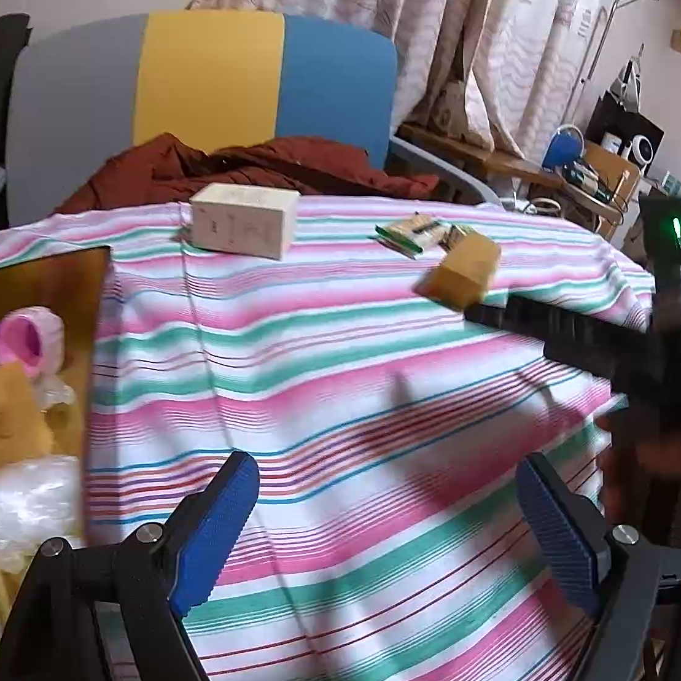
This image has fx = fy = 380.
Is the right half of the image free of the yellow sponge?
no
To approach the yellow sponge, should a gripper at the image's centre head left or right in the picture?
right
